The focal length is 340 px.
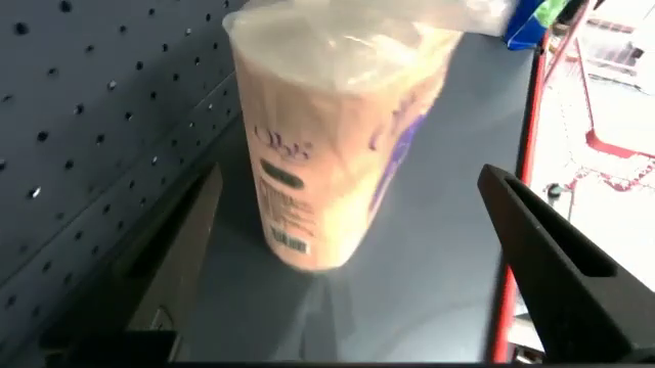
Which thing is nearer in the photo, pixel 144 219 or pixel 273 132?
pixel 273 132

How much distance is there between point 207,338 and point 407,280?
0.504 ft

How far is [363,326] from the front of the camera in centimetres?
24.4

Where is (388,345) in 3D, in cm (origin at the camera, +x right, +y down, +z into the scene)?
(4.3, 11.0, 23.8)

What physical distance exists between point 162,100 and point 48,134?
0.08 meters

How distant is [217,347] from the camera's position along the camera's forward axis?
235 millimetres

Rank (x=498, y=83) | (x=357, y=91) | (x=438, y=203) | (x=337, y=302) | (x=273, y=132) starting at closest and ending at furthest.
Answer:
(x=357, y=91) → (x=273, y=132) → (x=337, y=302) → (x=438, y=203) → (x=498, y=83)

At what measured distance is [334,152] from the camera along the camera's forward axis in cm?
14.5

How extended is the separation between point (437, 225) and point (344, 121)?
19.4 cm

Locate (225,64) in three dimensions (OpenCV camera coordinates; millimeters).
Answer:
(-97, -118, 321)

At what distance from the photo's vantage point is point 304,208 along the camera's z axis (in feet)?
0.60

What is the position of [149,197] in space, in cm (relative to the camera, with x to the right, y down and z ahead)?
(-15.1, 0.7, 28.8)

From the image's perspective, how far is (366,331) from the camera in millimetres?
242

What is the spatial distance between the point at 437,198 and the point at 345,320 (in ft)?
0.45

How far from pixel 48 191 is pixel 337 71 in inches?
8.28

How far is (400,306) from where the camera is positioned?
253mm

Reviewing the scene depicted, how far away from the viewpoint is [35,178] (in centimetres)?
20.5

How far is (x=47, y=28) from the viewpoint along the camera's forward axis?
188 millimetres

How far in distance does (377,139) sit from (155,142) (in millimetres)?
206

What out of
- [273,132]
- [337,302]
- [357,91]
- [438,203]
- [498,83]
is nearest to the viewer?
[357,91]

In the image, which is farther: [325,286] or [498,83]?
[498,83]

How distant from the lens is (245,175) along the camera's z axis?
1.043ft

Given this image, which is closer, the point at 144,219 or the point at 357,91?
the point at 357,91
